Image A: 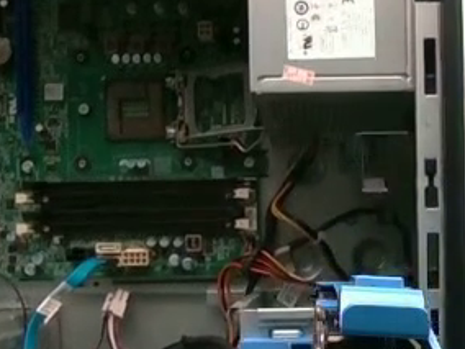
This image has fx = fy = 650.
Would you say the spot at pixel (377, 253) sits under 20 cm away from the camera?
No

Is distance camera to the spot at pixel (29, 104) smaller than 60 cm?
Yes

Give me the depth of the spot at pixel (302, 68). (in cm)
32.2

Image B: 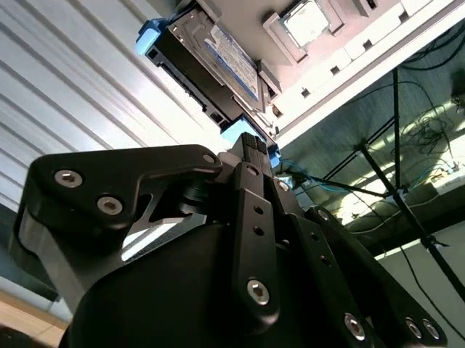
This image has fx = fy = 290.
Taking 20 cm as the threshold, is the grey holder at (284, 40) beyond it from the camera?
Yes

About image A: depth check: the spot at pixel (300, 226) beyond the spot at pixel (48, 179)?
No

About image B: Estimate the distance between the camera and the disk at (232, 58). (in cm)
23.3

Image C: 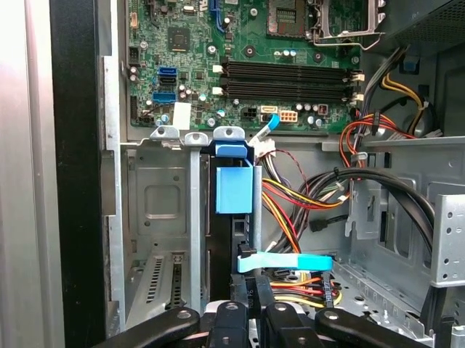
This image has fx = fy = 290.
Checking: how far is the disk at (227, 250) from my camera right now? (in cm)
16.7

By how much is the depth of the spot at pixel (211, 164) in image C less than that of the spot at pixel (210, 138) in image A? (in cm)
30.4

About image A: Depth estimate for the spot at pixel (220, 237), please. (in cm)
45.8

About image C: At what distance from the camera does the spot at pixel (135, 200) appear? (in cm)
30.1

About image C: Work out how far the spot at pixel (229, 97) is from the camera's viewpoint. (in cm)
28.9

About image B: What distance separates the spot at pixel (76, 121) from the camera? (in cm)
36.7

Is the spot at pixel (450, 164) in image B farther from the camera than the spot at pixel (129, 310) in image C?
Yes

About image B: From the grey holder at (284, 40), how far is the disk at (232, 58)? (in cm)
8.9

